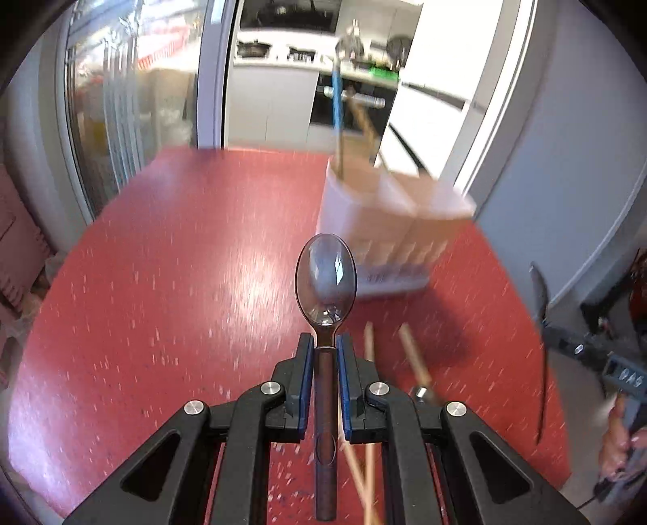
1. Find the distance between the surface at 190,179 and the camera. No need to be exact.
39 centimetres.
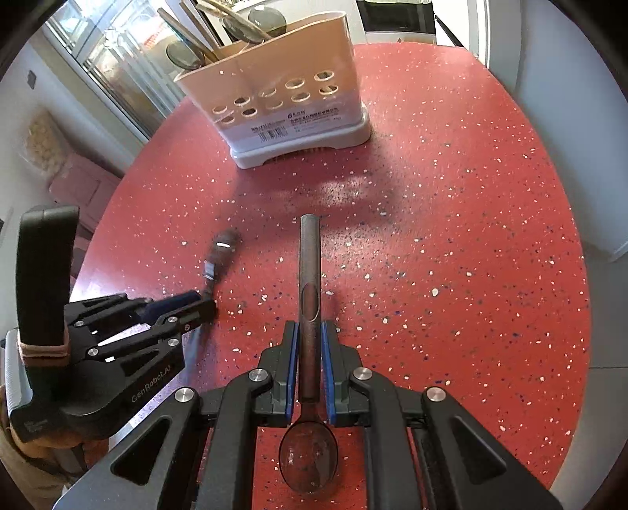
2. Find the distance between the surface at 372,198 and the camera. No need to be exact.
19 centimetres.
